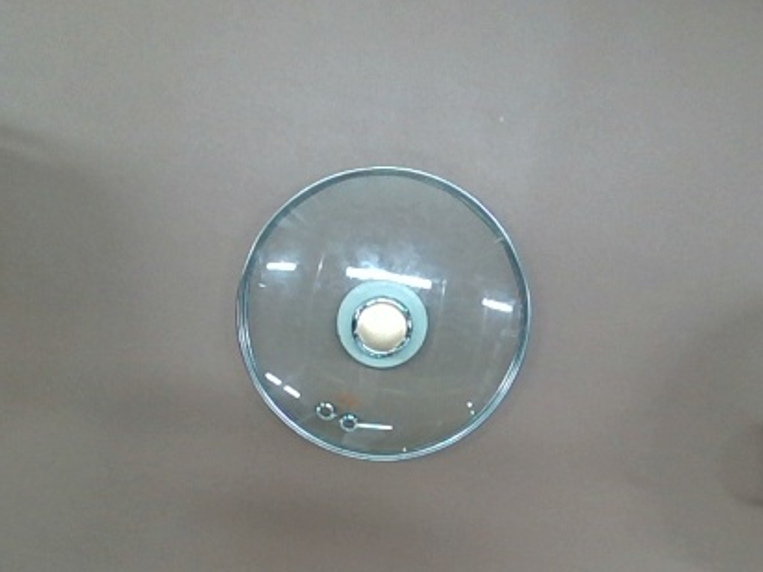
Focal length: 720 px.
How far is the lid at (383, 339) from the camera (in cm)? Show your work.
True size ≈ 23.9 cm
Endpoints: (383, 167), (383, 458)
Apparent size = 458 - 167 = 291 px
Distance from the camera = focal length * true size / apparent size = 720 * 23.9 / 291 = 59.1 cm
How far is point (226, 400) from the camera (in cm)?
60.4
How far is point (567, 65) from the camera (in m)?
0.56
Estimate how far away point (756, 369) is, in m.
0.59
